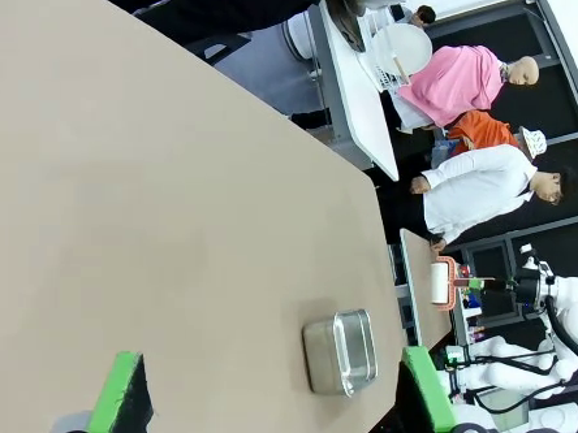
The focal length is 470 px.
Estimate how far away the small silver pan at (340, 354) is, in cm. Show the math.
Actual size ≈ 11.6 cm
Edges: (334, 315), (346, 395)
Size in pixels = √((346 - 334)² + (395 - 315)²) = 81 px
Depth = focal length · actual size / size in pixels = 470 · 11.6 / 81 = 67.3 cm
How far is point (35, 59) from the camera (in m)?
0.35
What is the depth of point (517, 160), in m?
2.18
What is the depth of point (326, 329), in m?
0.65
